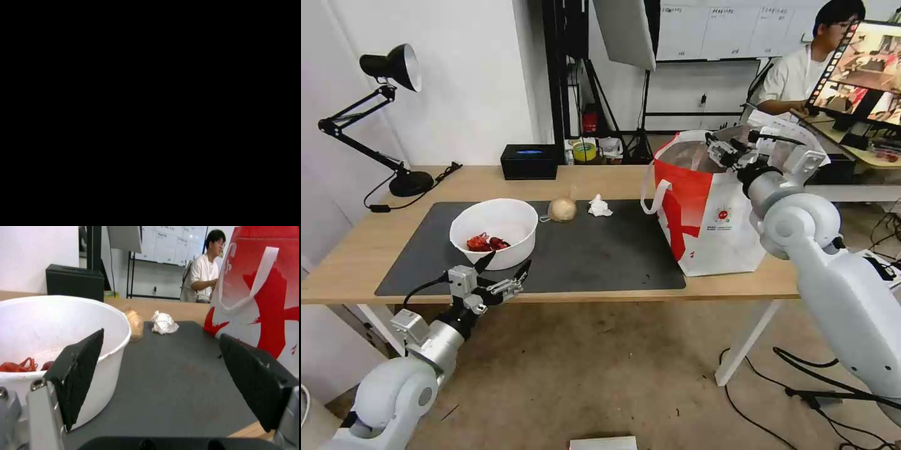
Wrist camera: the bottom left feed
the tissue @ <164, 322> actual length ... 9.2 cm
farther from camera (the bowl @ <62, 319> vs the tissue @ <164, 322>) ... the tissue
